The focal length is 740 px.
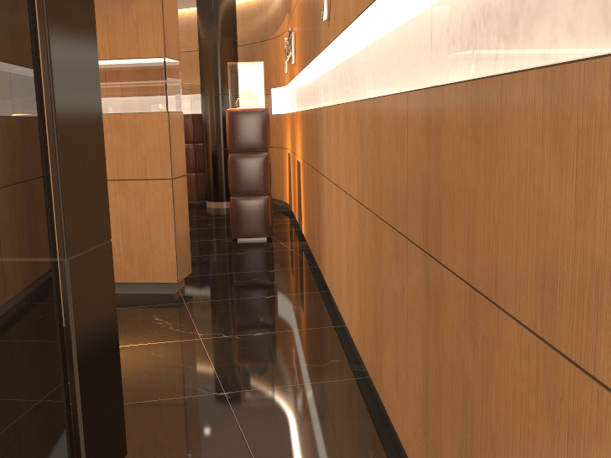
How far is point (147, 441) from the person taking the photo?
126 inches

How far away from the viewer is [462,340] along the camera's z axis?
1995mm

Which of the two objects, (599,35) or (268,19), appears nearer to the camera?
(599,35)

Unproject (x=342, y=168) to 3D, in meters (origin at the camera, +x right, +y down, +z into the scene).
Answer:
(0.22, -0.36, 4.51)

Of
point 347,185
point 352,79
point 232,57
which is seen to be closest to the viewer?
point 352,79

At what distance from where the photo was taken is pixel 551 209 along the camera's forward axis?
4.54 feet

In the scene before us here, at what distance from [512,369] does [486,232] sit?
13.2 inches

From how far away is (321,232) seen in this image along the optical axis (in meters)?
6.11

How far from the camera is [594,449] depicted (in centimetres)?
123

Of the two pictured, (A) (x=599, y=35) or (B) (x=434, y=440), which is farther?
(B) (x=434, y=440)

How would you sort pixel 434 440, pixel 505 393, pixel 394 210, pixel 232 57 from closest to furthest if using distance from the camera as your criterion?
1. pixel 505 393
2. pixel 434 440
3. pixel 394 210
4. pixel 232 57

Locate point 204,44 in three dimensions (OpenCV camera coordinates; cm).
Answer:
(-156, -283, 1156)

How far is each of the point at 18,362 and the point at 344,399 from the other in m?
2.00

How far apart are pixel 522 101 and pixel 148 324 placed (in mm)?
3993

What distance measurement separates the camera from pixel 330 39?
498cm

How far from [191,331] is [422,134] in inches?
114

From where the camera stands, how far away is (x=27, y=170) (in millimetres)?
2127

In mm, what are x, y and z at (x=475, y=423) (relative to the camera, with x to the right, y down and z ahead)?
(434, 497, 1896)

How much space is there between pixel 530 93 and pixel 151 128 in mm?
4609

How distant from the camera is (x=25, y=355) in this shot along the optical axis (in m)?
2.03

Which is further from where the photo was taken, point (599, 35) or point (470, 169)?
point (470, 169)

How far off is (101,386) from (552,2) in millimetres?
2035

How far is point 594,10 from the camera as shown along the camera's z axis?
121 cm
